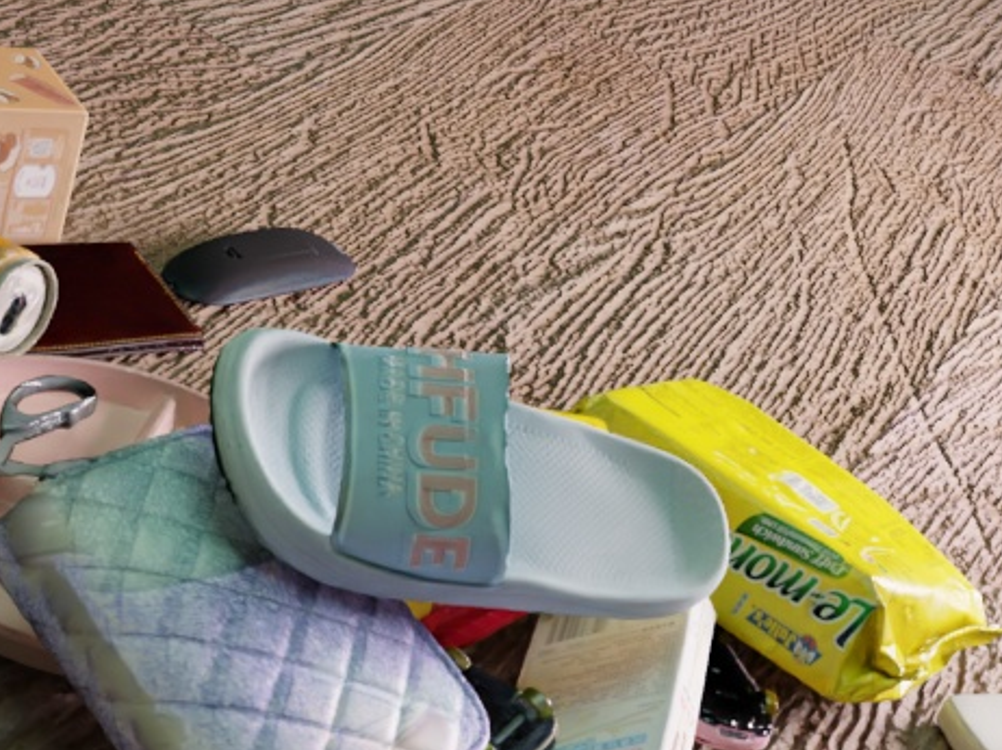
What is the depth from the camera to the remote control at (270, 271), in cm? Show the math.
Edges: (163, 281), (341, 249)
True size across the view: about 10.7 cm
Size in pixels = sqrt((341 - 163)^2 + (281 - 249)^2) = 181 px
Focal length: about 1990 px
Distance = focal length * true size / size in pixels = 1990 * 10.7 / 181 = 117.6 cm
